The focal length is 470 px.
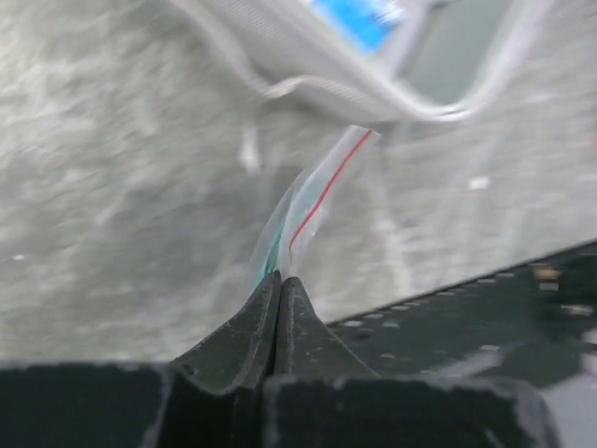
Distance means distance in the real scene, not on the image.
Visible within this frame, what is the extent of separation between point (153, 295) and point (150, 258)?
2.1 centimetres

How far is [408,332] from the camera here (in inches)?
13.23

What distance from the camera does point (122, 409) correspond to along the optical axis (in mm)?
32

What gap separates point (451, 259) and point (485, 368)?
0.104m

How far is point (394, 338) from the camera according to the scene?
1.087 ft

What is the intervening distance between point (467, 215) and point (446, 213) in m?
0.020

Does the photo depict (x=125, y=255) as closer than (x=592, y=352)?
Yes

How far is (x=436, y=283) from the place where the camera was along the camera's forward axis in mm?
341

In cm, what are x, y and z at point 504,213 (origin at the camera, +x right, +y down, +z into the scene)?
(16.0, -0.8, 36.0)

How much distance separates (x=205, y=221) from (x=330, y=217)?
0.080 m

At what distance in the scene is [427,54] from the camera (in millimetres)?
285

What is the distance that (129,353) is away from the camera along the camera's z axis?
255 millimetres

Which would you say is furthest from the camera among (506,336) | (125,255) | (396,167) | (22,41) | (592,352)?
(592,352)

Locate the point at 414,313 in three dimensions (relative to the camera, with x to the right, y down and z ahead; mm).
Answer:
(84, 64, 336)

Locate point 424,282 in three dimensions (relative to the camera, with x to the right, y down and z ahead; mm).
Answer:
(91, 42, 336)

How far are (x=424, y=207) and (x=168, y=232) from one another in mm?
174

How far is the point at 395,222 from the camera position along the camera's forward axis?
31.7 centimetres

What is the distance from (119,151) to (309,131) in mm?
107

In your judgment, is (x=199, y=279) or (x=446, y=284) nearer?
(x=199, y=279)

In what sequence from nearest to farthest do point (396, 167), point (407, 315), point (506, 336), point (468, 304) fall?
point (396, 167)
point (407, 315)
point (468, 304)
point (506, 336)

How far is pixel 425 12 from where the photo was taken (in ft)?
0.980

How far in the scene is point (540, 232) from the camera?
382 mm

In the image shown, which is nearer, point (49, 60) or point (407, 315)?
point (49, 60)
